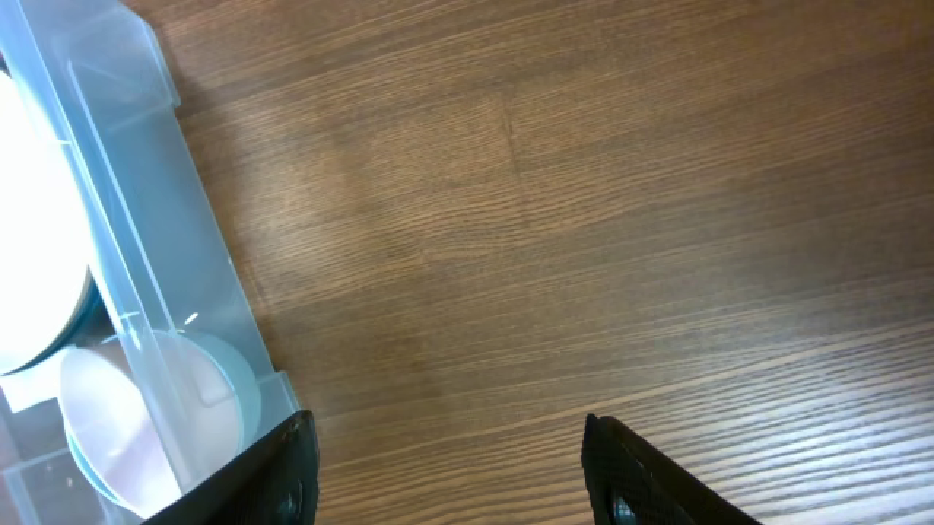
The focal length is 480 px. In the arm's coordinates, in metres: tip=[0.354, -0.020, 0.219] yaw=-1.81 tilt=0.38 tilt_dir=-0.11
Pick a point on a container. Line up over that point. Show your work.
Container: at (79, 45)
Spot straight below the gripper: (482, 294)
Offset right in the image ~ -0.209 m
Offset up in the image ~ 0.138 m
Image right, in the arm's axes = (cos(yaw), sin(yaw)) = (cos(-1.81), sin(-1.81)) = (-0.237, -0.972)
Image up, in the arm's axes = (-sin(yaw), cos(yaw)) = (0.972, -0.237)
Move = offset right * image right + offset up * image up = -0.209 * (-0.237, -0.972) + 0.138 * (0.972, -0.237) = (0.184, 0.170) m
New position = tip + move = (0.354, -0.020) + (0.184, 0.170) = (0.538, 0.150) m
Distance to move = sqrt(0.184**2 + 0.170**2) = 0.251 m
Lined up before moving (within 0.02 m)? 0.251 >= 0.02, so no
